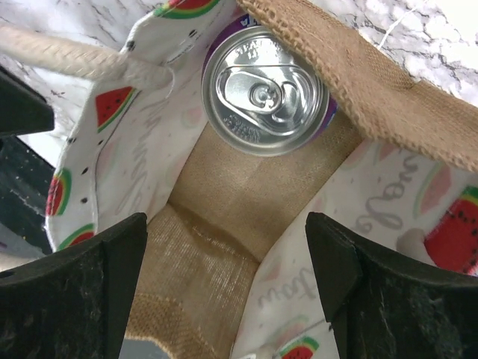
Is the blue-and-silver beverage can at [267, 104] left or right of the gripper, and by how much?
Right: 1.9 cm
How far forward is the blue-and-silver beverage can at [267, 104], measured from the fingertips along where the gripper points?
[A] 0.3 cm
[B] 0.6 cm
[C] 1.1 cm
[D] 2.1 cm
[D] 2.1 cm
